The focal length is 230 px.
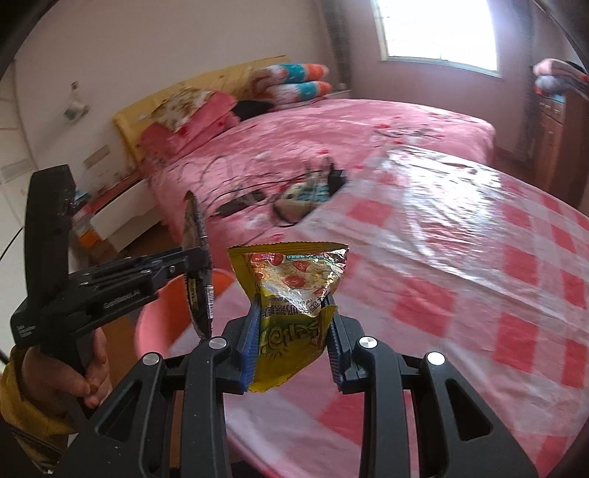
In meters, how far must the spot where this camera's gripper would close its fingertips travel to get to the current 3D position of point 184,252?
0.105

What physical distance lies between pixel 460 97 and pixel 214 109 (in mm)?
2423

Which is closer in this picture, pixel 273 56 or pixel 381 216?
pixel 381 216

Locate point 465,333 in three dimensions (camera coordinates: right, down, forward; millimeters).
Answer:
(151, 81, 150)

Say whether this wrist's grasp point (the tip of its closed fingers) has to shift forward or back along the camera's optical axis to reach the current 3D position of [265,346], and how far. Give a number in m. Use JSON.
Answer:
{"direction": "back", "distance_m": 0.031}

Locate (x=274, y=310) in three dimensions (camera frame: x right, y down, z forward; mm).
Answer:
(-10, 31, 102)

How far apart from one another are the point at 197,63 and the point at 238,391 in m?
2.378

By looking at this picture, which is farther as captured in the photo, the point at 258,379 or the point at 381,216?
the point at 381,216

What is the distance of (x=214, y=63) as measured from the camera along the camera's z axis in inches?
61.16

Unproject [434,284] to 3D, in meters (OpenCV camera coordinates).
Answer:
(0.139, 0.042, 0.196)

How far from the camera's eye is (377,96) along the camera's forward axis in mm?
2290

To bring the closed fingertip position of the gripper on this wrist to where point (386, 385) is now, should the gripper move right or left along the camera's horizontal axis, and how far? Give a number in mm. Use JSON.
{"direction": "right", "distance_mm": 26}

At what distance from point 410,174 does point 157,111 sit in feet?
5.489

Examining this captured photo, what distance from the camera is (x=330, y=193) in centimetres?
43.2

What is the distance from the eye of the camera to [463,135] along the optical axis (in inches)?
28.57

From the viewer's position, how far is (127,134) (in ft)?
4.236

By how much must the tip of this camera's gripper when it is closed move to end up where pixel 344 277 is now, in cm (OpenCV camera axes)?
(4.9, -0.1, 10.1)

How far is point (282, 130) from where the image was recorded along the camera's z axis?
3.717 ft

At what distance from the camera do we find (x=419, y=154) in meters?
0.413

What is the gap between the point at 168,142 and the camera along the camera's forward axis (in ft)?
3.968

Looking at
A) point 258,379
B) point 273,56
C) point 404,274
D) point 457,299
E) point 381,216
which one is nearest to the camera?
point 258,379

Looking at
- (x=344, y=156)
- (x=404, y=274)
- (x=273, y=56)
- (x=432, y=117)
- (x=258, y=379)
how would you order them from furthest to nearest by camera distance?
1. (x=273, y=56)
2. (x=432, y=117)
3. (x=344, y=156)
4. (x=404, y=274)
5. (x=258, y=379)

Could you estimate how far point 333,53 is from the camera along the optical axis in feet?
7.121

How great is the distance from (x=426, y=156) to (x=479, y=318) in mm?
376

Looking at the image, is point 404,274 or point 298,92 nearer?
point 404,274

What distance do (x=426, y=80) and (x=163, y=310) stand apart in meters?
2.919

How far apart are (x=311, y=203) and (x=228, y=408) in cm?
41.2
